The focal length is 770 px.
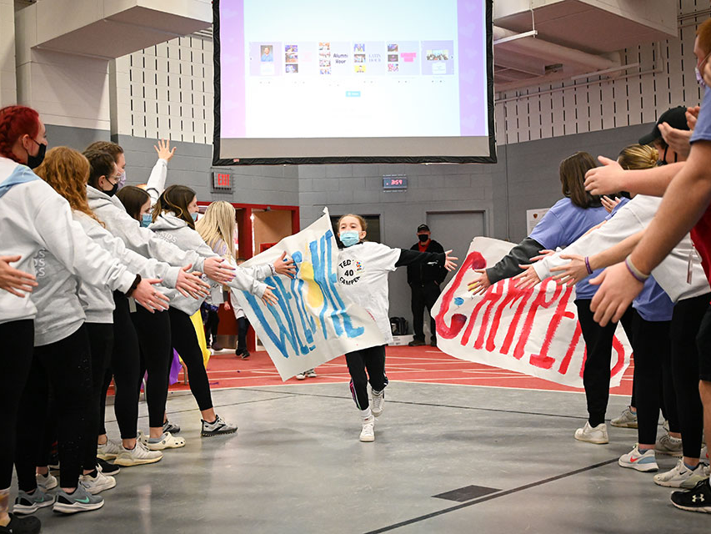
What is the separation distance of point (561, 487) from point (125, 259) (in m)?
2.29

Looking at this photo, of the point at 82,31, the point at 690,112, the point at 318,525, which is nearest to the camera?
the point at 690,112

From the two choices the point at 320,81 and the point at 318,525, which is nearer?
the point at 318,525

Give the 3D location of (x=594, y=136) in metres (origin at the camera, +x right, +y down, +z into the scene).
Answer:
(3.89, -2.12, 12.45)

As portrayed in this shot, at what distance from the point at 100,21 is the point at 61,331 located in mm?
6725

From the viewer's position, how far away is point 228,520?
3102 millimetres

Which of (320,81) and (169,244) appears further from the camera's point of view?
(320,81)

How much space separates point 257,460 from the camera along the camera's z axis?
13.9 ft

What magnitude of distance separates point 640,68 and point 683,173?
11345 millimetres

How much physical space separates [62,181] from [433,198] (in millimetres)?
10471

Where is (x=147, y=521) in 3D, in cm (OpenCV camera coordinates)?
(-85, 103, 314)

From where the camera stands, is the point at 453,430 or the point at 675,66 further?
the point at 675,66

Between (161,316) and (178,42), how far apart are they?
8.75 meters

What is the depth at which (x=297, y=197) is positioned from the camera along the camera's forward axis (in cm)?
1358

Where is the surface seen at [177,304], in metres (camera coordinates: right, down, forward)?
(-1.10, 0.23, 4.78)

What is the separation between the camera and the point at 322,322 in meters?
5.19

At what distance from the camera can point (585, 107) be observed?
41.5ft

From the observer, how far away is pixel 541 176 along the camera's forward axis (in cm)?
1305

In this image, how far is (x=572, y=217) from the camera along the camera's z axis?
4582mm

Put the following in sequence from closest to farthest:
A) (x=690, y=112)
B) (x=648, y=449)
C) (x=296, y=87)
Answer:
(x=690, y=112) < (x=648, y=449) < (x=296, y=87)

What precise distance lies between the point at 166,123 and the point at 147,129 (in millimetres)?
425

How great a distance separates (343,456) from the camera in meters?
4.27

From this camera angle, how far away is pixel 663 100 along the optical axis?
11786mm
